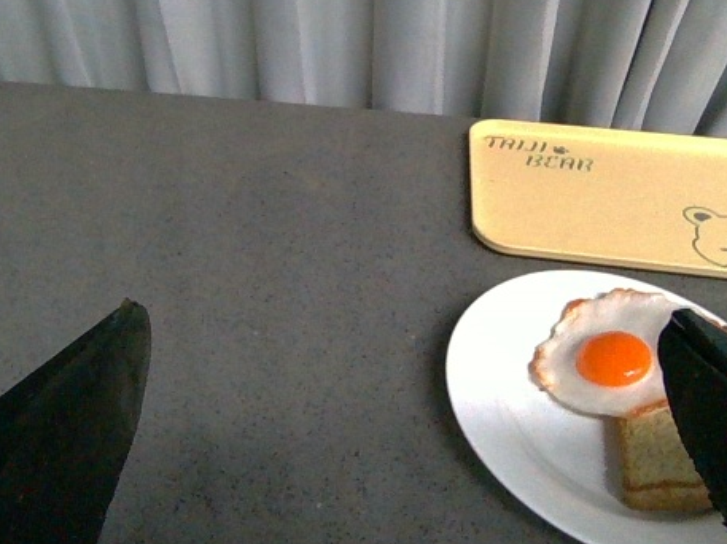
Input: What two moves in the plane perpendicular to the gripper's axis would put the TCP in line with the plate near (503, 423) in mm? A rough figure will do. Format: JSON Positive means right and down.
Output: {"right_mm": 82, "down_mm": 222}
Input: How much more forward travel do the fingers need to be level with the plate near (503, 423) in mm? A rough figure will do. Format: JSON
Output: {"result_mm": 166}
